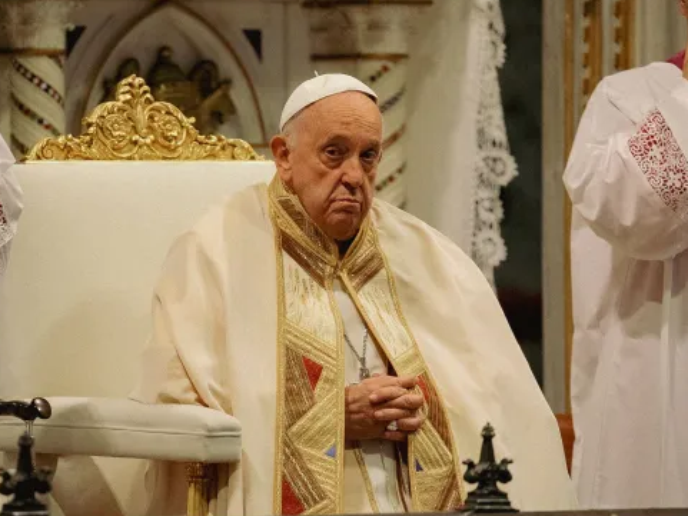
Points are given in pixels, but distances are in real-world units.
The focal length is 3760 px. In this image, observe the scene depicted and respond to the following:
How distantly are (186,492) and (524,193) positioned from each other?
6404 mm

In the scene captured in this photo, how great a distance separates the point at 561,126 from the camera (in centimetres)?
1541

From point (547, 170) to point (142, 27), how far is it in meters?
1.84

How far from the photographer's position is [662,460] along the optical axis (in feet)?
33.0

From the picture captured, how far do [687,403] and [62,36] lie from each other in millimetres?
4398

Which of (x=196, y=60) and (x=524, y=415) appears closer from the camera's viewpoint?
(x=524, y=415)

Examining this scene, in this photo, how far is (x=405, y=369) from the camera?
959cm

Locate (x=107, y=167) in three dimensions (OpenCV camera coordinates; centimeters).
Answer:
(-67, -25, 1063)

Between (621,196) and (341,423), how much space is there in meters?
1.09

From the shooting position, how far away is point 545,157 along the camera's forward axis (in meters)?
15.4

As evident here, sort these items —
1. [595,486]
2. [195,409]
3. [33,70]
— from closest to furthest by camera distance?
[195,409] → [595,486] → [33,70]

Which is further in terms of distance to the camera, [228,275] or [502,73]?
[502,73]

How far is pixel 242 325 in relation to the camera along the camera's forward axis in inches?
372

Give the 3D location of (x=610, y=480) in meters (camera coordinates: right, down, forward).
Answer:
(0.72, 0.61, 10.23)

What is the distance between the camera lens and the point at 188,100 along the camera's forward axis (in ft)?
48.1

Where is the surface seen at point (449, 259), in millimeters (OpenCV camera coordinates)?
(288, 4, 10258)

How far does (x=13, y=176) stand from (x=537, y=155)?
580 centimetres

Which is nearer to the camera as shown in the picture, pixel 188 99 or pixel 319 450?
pixel 319 450

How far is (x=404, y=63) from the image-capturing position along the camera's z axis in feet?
47.4

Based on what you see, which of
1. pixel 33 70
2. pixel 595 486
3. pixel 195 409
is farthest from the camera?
pixel 33 70

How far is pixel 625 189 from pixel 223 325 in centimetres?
115

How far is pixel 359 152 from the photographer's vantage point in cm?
968

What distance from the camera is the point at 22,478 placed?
20.8 ft
